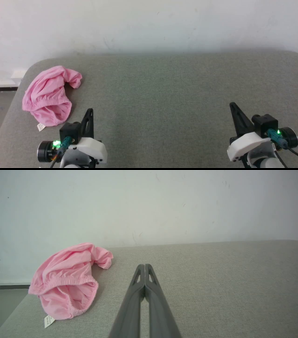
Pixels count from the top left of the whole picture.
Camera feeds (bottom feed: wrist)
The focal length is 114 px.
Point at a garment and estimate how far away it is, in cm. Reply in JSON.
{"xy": [67, 282], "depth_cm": 23.2}
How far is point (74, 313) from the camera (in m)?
0.218
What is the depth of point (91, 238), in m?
0.589
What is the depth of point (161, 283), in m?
0.273
